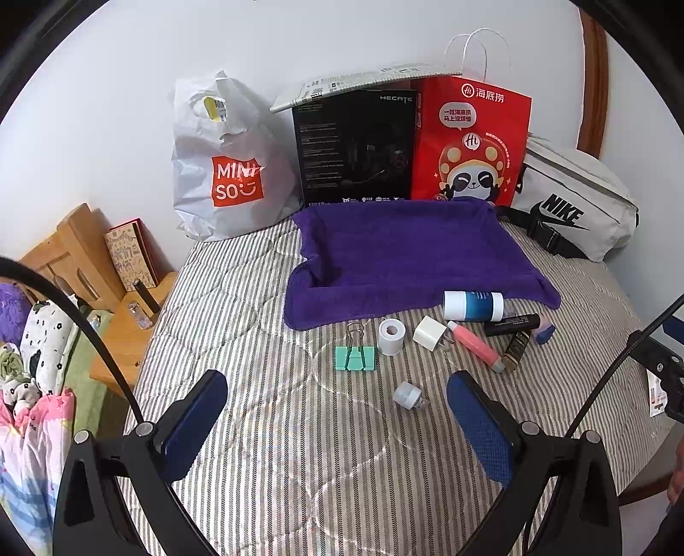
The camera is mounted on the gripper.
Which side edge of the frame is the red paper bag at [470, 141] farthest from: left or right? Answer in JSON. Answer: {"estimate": "left"}
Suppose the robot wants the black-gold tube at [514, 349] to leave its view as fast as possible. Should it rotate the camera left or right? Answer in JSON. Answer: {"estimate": "left"}
